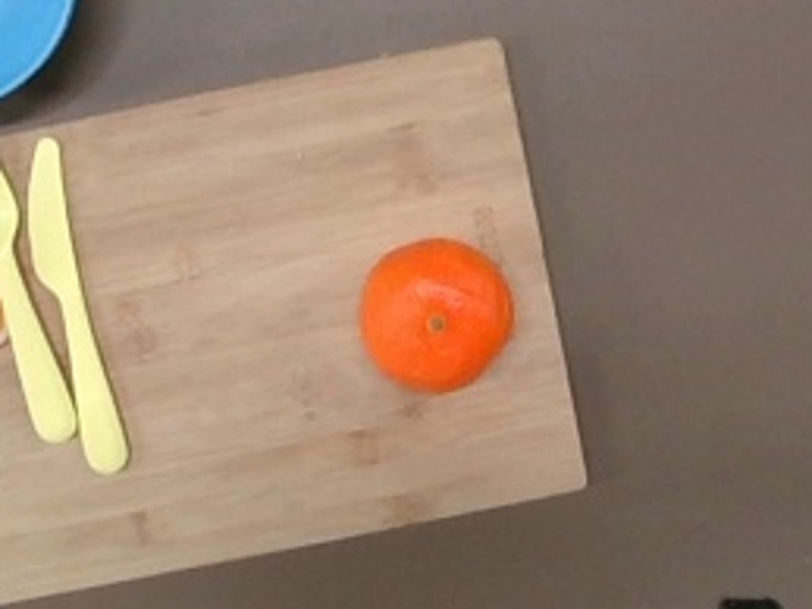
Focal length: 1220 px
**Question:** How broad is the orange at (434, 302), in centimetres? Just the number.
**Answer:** 7.1

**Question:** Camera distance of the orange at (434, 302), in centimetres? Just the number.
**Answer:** 56.4

